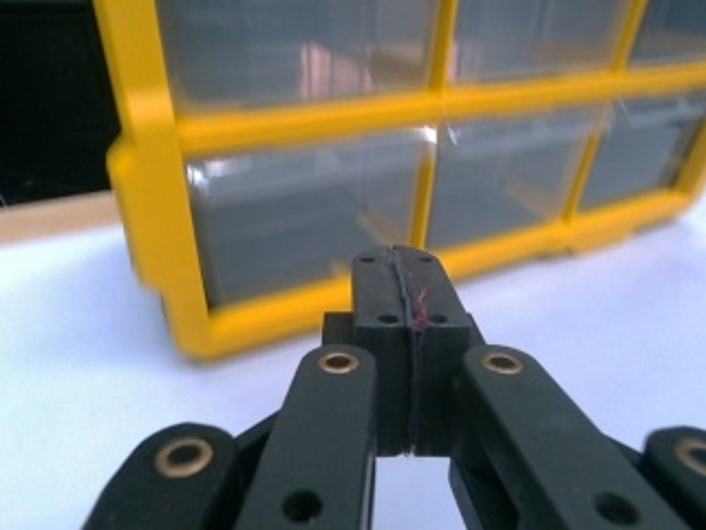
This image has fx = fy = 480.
Seen from the camera, which is farther off, the point at (570, 297) or the point at (5, 202)?
the point at (5, 202)
Seen from the camera, which is farther off, the point at (208, 403) or the point at (173, 160)?
the point at (208, 403)
Seen from the camera, which is farther off, the point at (159, 133) or the point at (45, 391)?
the point at (45, 391)
Give the depth of the point at (195, 257) relative to the camera.
about 19.8 cm
How far is the point at (208, 403) from the point at (45, 391)?
about 7.7 cm
